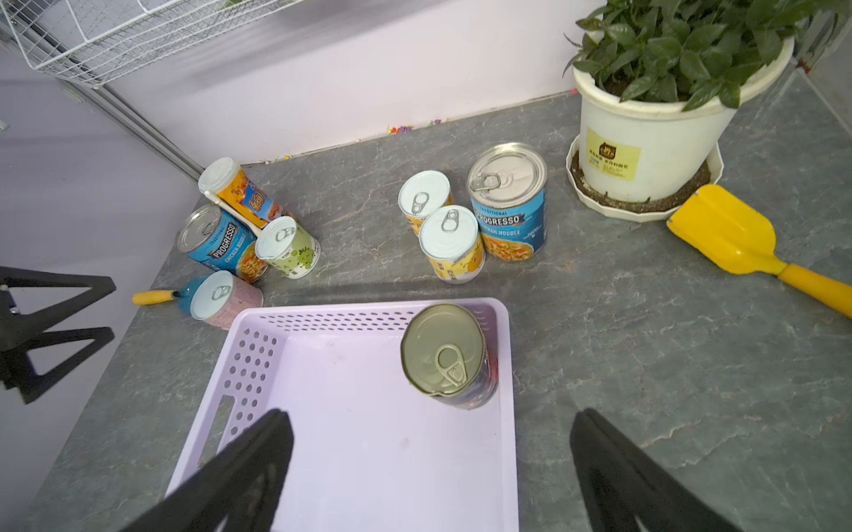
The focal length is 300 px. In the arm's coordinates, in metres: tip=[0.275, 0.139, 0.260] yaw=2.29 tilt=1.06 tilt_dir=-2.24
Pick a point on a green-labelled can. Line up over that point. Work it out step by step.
Green-labelled can: pixel (289, 248)
Where the gripper would land: (505, 451)
Offset right in the picture ≈ -0.279 m
Offset up in the picture ≈ 0.239 m
Picture right, in the arm's axes = (cos(yaw), sin(yaw)) = (cos(2.29), sin(2.29)) = (-0.659, 0.752)
Picture up, in the arm's axes = (-sin(yaw), cos(yaw)) = (-0.752, -0.659)
Move = offset right * picture right + offset up * picture up = -0.279 * (-0.659, 0.752) + 0.239 * (-0.752, -0.659) = (0.004, -0.367) m
Goal = tip + move = (0.275, 0.139) + (0.004, -0.367) = (0.279, -0.228) m
Length of the move = sqrt(0.004^2 + (-0.367)^2) = 0.367 m
Already lined up (within 0.02 m)? 0.367 >= 0.02, so no
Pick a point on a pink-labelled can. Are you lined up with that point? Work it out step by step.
Pink-labelled can: pixel (226, 299)
Where the gripper would land: (505, 451)
Offset right in the picture ≈ -0.365 m
Offset up in the picture ≈ 0.172 m
Picture right, in the arm's axes = (cos(yaw), sin(yaw)) = (cos(2.29), sin(2.29)) = (-0.659, 0.752)
Picture up, in the arm's axes = (-sin(yaw), cos(yaw)) = (-0.752, -0.659)
Move = offset right * picture right + offset up * picture up = -0.365 * (-0.659, 0.752) + 0.172 * (-0.752, -0.659) = (0.111, -0.388) m
Goal = tip + move = (0.275, 0.139) + (0.111, -0.388) = (0.386, -0.249) m
Length of the move = sqrt(0.111^2 + (-0.388)^2) = 0.404 m
Lined up (within 0.02 m)? 0.404 >= 0.02, so no
